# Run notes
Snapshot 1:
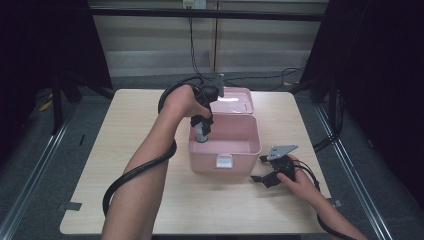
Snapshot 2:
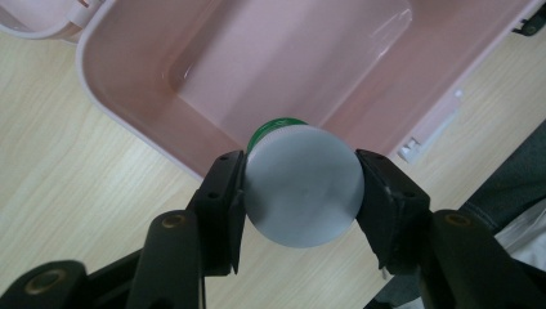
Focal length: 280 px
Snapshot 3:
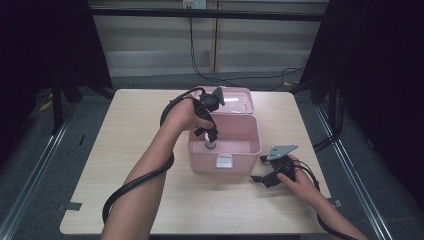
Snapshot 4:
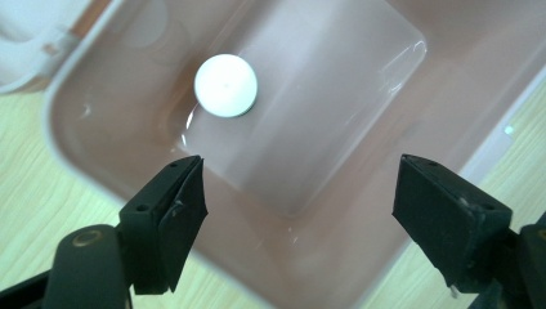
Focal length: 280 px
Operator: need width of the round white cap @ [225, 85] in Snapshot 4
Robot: Approx. 4.1 cm.
